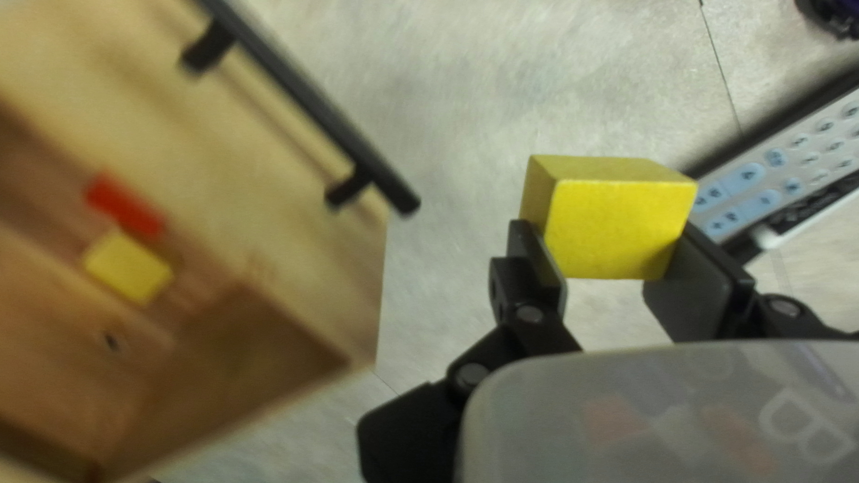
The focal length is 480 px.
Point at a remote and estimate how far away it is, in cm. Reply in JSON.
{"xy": [778, 165], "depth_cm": 25.5}
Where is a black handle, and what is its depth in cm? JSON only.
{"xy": [312, 107], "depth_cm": 18.1}
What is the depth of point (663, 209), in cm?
13.7
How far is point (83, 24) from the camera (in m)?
0.149
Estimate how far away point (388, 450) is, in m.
0.092
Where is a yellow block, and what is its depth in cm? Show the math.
Pixel: (609, 228)
Endpoints: (519, 214), (686, 221)
Apparent size = √((686 − 519)² + (221 − 214)²) = 167 px
True size ≈ 5.0 cm
Distance from the camera = focal length × true size ÷ apparent size = 480 × 5.0 ÷ 167 = 14.4 cm
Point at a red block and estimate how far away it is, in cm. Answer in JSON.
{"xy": [126, 207], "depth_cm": 28.9}
